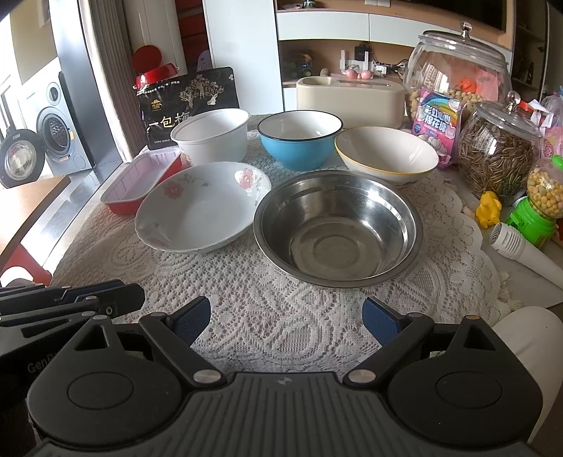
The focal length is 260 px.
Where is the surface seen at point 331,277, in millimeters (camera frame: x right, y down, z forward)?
(51, 44, 276)

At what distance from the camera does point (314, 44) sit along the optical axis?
1533 millimetres

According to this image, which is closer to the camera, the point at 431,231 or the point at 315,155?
the point at 431,231

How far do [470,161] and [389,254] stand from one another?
0.242 meters

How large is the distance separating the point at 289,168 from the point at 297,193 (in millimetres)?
133

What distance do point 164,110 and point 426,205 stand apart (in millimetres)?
568

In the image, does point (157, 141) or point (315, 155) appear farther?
point (157, 141)

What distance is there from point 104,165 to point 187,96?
5.173ft

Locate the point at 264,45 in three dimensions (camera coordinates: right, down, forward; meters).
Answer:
(-0.125, -1.227, 1.355)

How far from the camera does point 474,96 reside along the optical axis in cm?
36.1

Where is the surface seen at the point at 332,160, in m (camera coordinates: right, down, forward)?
(0.086, -0.136, 0.448)

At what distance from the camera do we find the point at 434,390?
0.150ft

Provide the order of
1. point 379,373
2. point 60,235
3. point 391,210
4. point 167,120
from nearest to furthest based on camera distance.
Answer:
point 379,373, point 391,210, point 167,120, point 60,235

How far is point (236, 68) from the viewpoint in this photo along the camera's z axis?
148.3 centimetres

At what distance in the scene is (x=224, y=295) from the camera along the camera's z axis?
27.2 cm

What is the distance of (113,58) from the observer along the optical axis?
1062 millimetres

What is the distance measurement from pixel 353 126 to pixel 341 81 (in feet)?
0.364

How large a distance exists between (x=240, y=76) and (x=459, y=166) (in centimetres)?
161.2

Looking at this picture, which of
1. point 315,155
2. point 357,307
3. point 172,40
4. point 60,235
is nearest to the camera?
point 357,307

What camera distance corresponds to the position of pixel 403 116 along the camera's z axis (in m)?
0.509

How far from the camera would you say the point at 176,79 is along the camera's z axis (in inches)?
18.41

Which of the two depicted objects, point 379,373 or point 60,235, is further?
point 60,235

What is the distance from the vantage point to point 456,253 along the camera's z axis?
0.901ft
